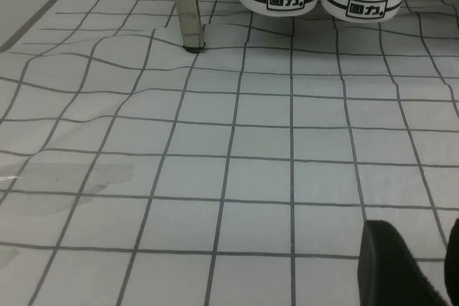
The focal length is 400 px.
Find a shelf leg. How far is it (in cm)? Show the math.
Pixel: (190, 21)
Edges: (179, 22), (200, 19)
Size in pixels = √((200 − 179)² + (22 − 19)²) = 21 px
True size ≈ 2.1 cm
Distance from the camera = focal length × true size / size in pixels = 400 × 2.1 / 21 = 40.0 cm
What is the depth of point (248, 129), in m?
0.32
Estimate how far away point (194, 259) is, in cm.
23.9
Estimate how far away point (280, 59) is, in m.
0.40
